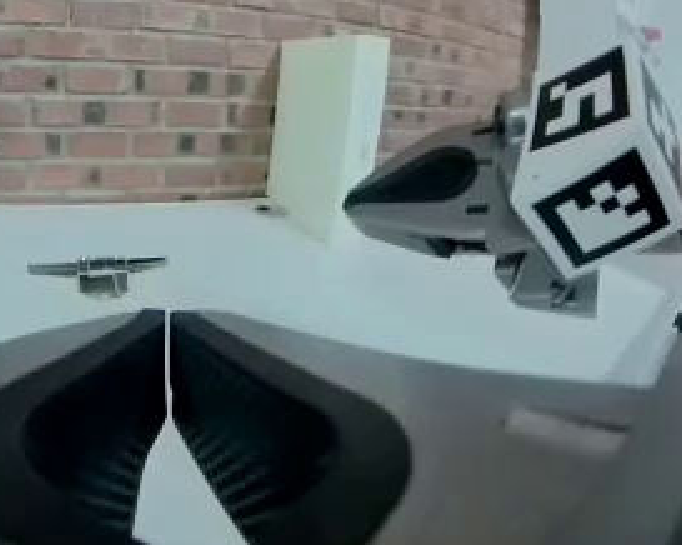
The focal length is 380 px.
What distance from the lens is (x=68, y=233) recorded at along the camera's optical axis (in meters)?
0.462

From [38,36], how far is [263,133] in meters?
0.478

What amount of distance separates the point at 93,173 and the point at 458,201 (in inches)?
23.45

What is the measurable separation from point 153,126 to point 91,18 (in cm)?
22.8

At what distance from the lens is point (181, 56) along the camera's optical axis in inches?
21.51

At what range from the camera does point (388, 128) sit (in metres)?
0.954

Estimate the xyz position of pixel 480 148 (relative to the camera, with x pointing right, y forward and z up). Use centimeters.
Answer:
(9.2, 24.7, 7.2)

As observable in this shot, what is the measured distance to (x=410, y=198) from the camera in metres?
0.289

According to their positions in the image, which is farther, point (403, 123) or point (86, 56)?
point (403, 123)

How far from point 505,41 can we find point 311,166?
971 millimetres

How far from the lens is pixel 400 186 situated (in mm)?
281

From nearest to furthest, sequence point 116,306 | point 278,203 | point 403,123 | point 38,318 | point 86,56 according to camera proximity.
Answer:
point 38,318 < point 116,306 < point 86,56 < point 278,203 < point 403,123

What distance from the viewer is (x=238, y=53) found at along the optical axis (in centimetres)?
61.4

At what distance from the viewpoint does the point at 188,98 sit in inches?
23.42

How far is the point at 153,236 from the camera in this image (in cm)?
52.9

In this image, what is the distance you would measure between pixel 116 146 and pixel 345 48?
42.8 cm

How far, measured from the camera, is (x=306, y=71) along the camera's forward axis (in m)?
0.608

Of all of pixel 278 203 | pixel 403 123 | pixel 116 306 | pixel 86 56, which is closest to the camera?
pixel 116 306

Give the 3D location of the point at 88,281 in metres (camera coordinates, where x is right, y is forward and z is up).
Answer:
(-0.272, 0.371, -0.027)

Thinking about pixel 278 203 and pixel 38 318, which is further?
pixel 278 203

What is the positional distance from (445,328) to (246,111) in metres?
0.511

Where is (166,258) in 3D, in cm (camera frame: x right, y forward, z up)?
(-22.6, 47.9, 0.8)

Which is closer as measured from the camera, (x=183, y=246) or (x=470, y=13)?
(x=183, y=246)
